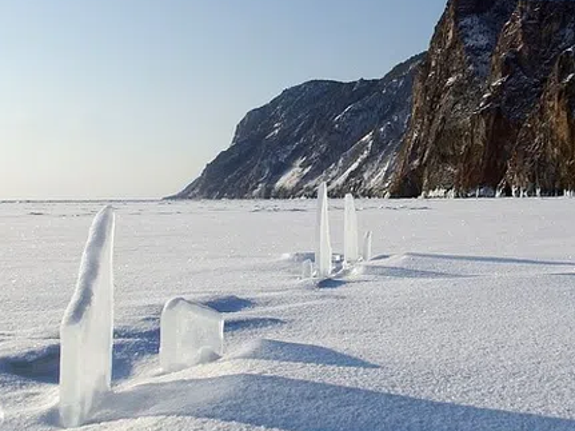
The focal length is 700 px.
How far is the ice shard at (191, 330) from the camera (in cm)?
207.4
